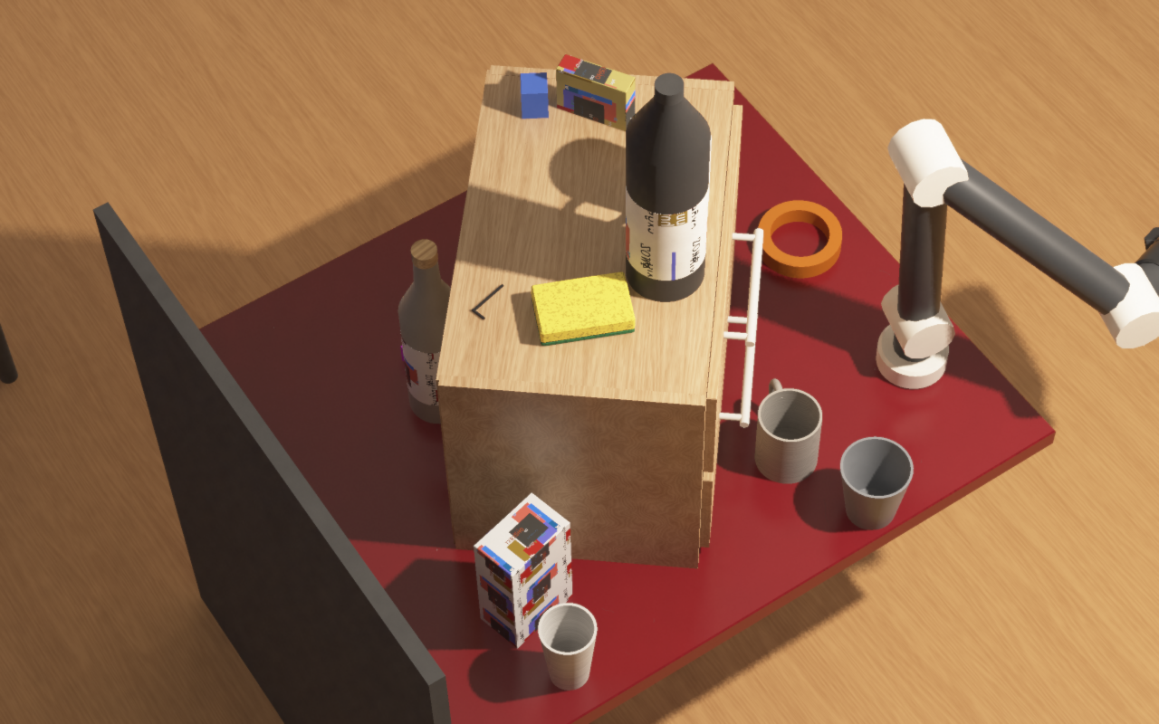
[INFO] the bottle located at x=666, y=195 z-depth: 2.61 metres
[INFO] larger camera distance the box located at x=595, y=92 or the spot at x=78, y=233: the spot at x=78, y=233
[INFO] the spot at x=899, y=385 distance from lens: 3.10 metres
